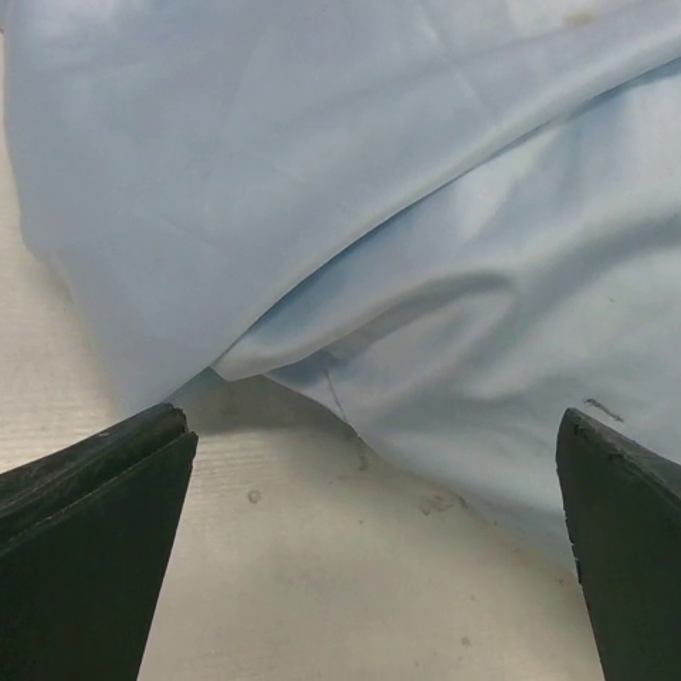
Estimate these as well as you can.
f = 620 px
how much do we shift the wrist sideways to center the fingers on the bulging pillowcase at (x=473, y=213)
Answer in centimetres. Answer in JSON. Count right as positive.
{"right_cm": 3.1}
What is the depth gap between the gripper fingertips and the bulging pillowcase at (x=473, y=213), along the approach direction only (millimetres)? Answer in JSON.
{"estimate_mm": 77}
